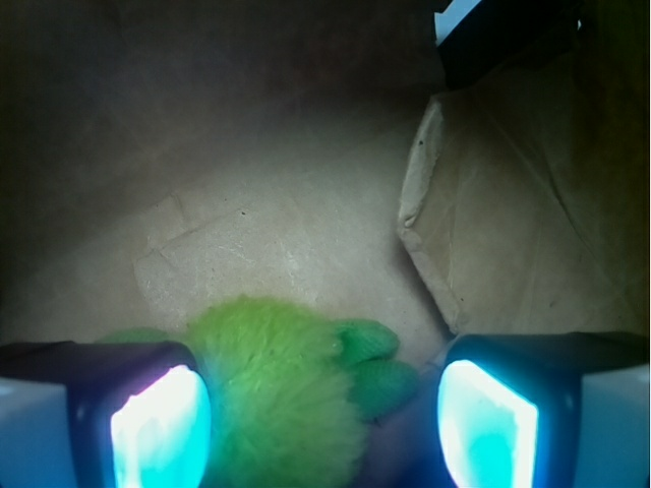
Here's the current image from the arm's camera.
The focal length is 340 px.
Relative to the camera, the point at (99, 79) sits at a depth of 7.5 cm.
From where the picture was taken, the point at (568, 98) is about 8.3 cm away.
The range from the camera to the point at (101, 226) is 8.8 cm.
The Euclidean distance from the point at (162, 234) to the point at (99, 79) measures 4.0 cm.
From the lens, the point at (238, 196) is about 9.4 cm away.
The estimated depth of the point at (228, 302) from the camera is 8.8 cm.
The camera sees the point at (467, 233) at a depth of 8.8 cm.
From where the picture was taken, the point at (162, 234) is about 9.0 cm away.
